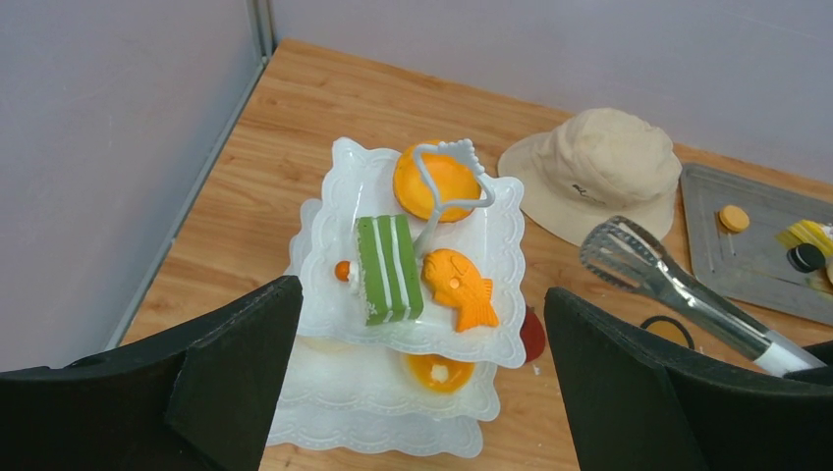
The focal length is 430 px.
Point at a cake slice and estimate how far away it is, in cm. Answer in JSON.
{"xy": [388, 270], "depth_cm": 25.4}
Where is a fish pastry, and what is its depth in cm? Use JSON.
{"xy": [460, 287], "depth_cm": 27.3}
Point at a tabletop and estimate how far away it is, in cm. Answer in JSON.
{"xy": [265, 158], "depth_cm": 61.0}
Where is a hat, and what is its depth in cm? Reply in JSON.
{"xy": [600, 172], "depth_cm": 56.9}
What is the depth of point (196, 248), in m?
0.53
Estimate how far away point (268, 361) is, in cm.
11.9
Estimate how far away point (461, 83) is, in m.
0.75
